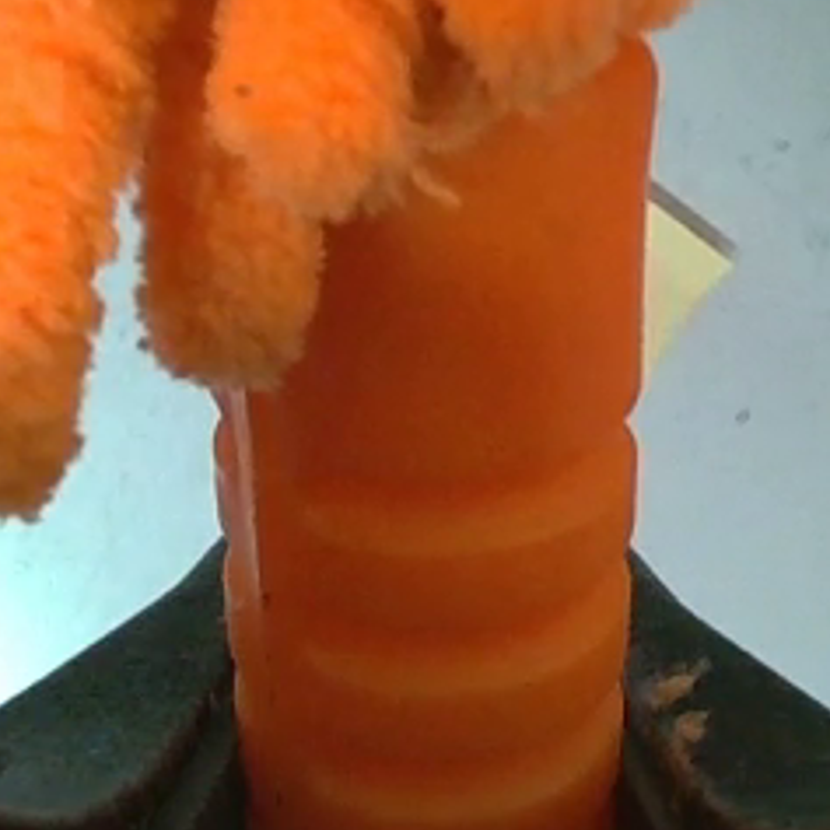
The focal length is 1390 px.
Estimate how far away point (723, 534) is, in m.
0.527
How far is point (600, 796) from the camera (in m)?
0.086
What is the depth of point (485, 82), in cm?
6.1
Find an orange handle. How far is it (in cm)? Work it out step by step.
Pixel: (429, 495)
Edge pixels: (228, 599), (624, 618)
Apparent span = sqrt((624 - 228)**2 + (618 - 599)**2) = 396 px
Real span ~ 2.4 cm
Distance = focal length * real span / apparent span = 1390 * 2.4 / 396 = 8.4 cm
